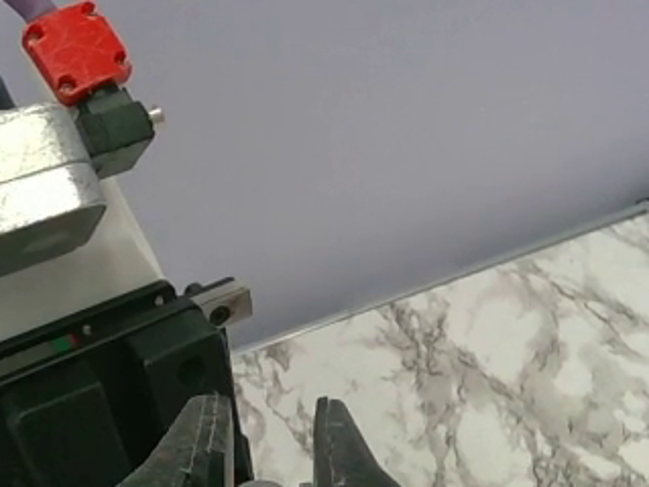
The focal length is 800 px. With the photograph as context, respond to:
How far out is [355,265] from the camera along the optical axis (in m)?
0.798

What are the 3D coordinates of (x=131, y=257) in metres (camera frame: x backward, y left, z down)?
(-0.199, 0.048, 0.004)

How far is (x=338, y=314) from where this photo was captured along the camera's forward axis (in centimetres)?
78.2

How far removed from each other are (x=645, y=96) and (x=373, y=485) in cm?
80.3

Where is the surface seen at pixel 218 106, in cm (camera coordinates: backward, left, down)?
(-66.8, 8.8, -11.1)

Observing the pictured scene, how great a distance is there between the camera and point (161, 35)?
0.624 meters

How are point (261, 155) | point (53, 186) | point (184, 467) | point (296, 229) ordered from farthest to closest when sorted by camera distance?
point (296, 229), point (261, 155), point (53, 186), point (184, 467)

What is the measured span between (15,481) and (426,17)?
0.585 metres

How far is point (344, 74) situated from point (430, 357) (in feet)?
0.837

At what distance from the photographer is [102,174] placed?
0.177 m

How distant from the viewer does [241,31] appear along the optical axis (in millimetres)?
643

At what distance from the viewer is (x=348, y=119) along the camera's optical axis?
0.714 metres

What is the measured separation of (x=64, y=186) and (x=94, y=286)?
0.157ft

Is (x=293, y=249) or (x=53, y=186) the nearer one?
(x=53, y=186)

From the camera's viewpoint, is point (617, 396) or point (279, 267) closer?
point (617, 396)

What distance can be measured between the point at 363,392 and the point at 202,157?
24.3 centimetres

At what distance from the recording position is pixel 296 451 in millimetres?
638

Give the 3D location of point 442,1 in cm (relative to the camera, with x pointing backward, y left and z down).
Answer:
(-68.8, -9.8, -20.1)

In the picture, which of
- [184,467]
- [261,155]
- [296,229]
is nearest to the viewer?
[184,467]

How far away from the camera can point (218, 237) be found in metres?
0.731

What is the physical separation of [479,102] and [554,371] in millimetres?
256

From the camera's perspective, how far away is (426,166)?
76.7 cm

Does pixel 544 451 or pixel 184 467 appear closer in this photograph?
pixel 184 467
